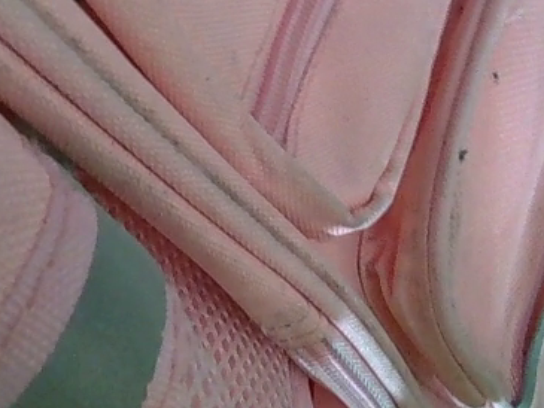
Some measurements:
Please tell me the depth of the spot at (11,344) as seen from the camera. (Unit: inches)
About 2.0 inches.
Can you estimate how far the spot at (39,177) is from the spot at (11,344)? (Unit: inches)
approx 0.7 inches
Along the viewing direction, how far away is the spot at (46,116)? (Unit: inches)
It's roughly 2.9 inches from the lens.
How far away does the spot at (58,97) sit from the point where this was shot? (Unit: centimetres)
7.3 centimetres, roughly.
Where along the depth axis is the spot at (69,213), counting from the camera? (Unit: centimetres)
It's about 5.9 centimetres away.
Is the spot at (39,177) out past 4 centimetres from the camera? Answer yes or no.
Yes
